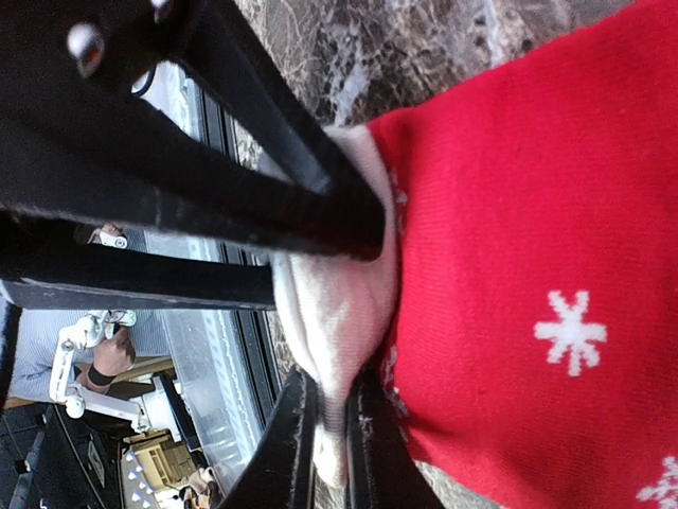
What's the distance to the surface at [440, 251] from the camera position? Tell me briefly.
Its depth is about 0.062 m.

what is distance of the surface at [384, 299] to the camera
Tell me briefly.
Roughly 0.075 m from the viewpoint.

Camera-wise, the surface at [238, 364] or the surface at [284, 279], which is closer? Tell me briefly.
I'd say the surface at [284, 279].

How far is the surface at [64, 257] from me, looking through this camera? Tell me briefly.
0.061 m or so.

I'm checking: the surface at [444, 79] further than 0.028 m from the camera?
Yes

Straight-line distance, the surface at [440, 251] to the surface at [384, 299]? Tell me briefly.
I'd say 0.018 m.

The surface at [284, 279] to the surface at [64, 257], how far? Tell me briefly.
Around 0.048 m, point to point.

